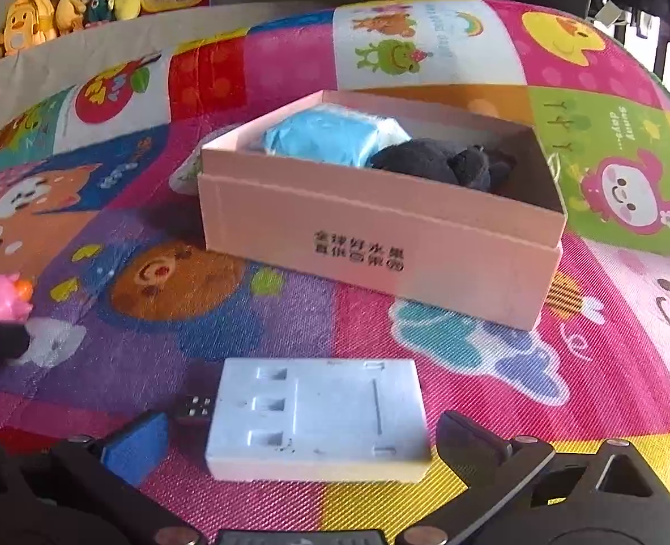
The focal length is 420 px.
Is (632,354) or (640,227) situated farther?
(640,227)

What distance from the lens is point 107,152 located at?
1.480ft

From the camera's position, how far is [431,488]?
0.137 meters

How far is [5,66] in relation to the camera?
1045 mm

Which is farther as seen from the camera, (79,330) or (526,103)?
(526,103)

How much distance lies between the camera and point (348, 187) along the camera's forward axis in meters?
0.207

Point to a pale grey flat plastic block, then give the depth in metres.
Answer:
[318, 420], 0.142 metres

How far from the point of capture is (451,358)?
0.195 meters

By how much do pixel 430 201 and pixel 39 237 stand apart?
11.72 inches

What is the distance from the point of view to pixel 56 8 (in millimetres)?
1076

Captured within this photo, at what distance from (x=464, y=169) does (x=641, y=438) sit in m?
0.170

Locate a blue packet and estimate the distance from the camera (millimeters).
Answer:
[329,137], 242 millimeters

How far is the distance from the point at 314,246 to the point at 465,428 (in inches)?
5.67

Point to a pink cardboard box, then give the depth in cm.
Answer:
(380, 248), 21.7 cm

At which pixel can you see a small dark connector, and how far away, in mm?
[193,406], 160 mm

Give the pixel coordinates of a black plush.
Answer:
[448, 163]

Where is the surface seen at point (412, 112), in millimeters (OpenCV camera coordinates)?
(70, -144, 358)

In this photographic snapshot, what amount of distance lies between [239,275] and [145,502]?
0.191m

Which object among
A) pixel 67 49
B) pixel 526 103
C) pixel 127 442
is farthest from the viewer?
pixel 67 49

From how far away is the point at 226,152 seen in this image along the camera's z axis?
220 mm

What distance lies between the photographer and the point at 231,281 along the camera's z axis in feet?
0.782

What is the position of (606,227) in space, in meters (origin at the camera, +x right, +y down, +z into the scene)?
(0.254, -0.047, 0.336)
